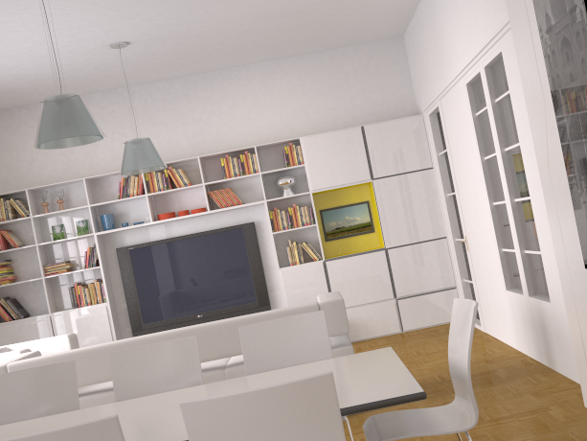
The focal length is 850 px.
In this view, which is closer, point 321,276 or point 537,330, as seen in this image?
point 537,330

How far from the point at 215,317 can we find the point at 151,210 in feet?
4.83

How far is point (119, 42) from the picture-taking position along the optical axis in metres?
8.28

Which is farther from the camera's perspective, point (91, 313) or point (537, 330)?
point (91, 313)

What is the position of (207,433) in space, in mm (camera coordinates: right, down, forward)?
(-261, 649, 2607)

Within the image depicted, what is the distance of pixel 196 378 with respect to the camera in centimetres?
456

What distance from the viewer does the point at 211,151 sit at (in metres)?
10.4

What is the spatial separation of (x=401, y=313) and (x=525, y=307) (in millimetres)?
3218

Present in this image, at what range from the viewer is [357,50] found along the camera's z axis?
1034 cm

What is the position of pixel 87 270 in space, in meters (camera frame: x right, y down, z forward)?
(-2.44, 0.60, 10.27)

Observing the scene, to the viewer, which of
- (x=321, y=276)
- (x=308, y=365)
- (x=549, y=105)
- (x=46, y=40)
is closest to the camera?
(x=308, y=365)

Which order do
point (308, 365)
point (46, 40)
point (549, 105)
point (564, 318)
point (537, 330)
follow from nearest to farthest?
point (308, 365) → point (549, 105) → point (564, 318) → point (537, 330) → point (46, 40)

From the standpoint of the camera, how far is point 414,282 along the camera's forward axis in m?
9.90

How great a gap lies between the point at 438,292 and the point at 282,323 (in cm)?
554

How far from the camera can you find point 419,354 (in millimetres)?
8166

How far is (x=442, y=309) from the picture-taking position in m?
9.89

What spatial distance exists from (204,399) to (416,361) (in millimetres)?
5462

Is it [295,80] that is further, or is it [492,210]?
[295,80]

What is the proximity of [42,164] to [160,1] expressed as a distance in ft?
12.7

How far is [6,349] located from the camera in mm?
8413

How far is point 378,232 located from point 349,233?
0.35 meters

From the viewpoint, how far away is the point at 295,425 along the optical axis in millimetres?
2602

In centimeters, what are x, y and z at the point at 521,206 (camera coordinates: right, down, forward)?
(176, -11, 646)
